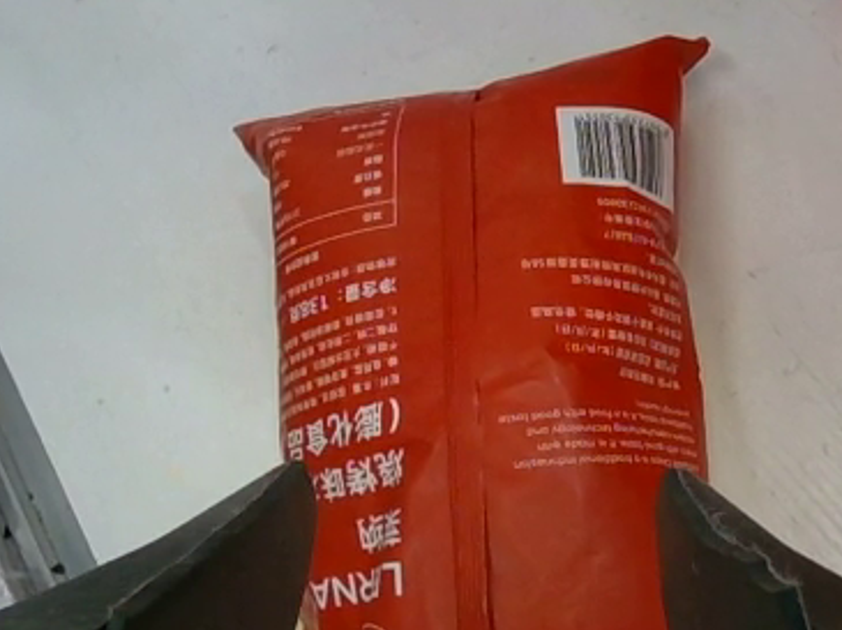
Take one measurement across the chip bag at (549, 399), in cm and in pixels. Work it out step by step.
Actual span: about 13.8 cm
Opposite edges: (283, 411), (700, 393)
Span in the image = sqrt((700 - 283)^2 + (411 - 393)^2) = 417 px
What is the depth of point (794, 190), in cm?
34.8
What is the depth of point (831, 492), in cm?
31.6
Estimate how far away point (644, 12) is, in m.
0.387
